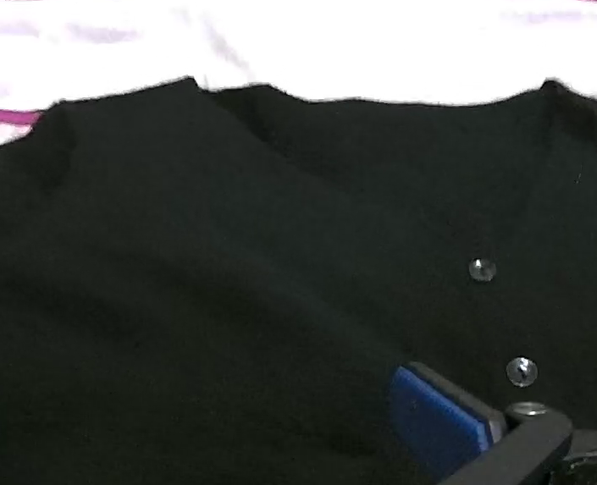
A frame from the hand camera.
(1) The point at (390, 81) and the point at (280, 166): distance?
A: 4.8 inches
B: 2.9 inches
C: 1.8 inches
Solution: A
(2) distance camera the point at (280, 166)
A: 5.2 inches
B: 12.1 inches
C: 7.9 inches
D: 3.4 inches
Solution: B
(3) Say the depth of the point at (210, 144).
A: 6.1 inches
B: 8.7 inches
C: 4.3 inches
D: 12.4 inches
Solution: D
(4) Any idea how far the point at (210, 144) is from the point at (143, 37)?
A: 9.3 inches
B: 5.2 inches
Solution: B
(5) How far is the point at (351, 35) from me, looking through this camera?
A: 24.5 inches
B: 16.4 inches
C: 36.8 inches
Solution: B
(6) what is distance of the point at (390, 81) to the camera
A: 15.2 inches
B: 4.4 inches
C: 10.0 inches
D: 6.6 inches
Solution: A
